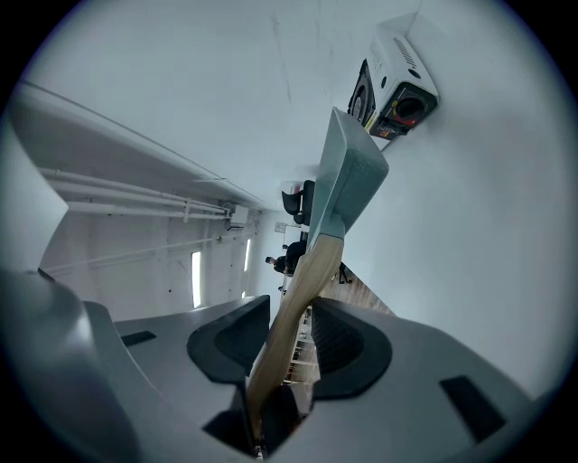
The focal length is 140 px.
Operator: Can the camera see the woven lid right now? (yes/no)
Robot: no
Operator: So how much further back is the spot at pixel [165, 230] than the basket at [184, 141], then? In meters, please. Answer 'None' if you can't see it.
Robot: None
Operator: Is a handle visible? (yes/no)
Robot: yes
